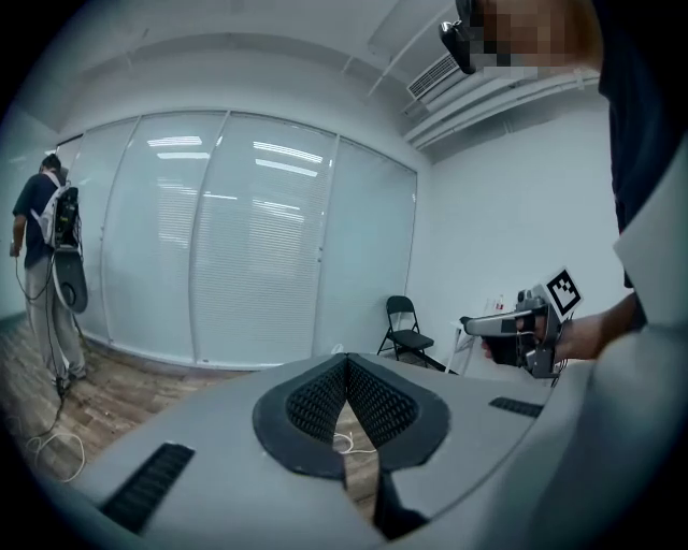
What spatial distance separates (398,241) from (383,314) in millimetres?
883

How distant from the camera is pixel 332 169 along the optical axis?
4.712 feet

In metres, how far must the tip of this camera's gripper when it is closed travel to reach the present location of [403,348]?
2.277

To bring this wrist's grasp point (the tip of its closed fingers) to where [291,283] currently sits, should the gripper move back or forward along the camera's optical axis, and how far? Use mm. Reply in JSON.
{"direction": "forward", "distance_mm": 1299}

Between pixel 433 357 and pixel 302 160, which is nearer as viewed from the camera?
pixel 302 160

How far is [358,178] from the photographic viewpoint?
1.564m

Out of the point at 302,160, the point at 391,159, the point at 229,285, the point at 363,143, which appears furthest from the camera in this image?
the point at 391,159

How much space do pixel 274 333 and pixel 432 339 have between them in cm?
163.2

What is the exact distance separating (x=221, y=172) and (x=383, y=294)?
201.8 cm

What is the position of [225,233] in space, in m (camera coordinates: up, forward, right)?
(0.344, 1.144, -0.995)

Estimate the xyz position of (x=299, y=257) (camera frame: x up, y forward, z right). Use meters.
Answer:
(0.159, 1.413, -0.412)

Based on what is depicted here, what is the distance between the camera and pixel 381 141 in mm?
1613

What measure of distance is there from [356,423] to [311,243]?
150.2cm

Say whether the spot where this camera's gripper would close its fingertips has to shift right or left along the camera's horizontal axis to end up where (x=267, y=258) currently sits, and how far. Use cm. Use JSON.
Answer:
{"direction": "left", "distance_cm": 67.8}

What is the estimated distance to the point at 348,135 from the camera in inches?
56.46

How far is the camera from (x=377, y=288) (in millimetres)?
1789

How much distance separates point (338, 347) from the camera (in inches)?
60.69

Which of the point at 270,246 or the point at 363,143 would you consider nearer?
the point at 270,246

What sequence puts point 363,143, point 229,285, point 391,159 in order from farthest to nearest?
point 391,159
point 363,143
point 229,285

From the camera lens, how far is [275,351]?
1407 mm

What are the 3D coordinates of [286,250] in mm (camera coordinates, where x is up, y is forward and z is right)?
(212, 1364, -516)

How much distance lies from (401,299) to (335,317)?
2.681ft

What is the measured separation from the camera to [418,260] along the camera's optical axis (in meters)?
1.971

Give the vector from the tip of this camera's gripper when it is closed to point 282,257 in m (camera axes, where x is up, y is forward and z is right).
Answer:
(0.208, 1.244, -0.559)

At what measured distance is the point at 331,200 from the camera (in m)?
1.478

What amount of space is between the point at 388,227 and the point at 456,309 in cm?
118.8
